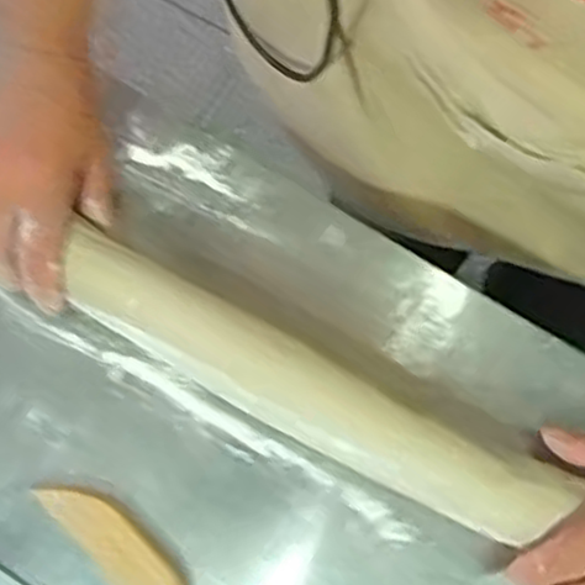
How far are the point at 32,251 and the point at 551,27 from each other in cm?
31.2

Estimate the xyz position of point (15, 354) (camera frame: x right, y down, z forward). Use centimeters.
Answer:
(-17.2, 3.9, 51.7)

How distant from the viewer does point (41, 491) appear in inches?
18.87

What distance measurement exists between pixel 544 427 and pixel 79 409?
0.28 m

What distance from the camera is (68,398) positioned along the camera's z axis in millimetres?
510

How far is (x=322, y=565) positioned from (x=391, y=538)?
0.144 feet

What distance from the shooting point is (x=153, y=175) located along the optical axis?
1.810ft

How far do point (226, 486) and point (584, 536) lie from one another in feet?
0.64

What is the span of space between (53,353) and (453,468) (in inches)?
9.81

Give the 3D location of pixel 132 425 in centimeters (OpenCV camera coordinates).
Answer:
(-9.6, 7.9, 50.1)

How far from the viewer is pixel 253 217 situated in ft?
1.80

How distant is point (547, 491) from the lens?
18.57 inches

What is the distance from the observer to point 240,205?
0.55 metres

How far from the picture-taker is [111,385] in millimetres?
510

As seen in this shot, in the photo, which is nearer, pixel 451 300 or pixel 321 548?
pixel 321 548

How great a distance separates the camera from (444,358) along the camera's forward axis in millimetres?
544

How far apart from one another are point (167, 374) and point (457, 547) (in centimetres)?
19.8

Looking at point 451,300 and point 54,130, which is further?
point 451,300

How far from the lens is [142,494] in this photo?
483 millimetres

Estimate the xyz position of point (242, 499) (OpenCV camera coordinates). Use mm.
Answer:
(-30, 121, 495)

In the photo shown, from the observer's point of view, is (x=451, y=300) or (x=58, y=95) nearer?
(x=58, y=95)
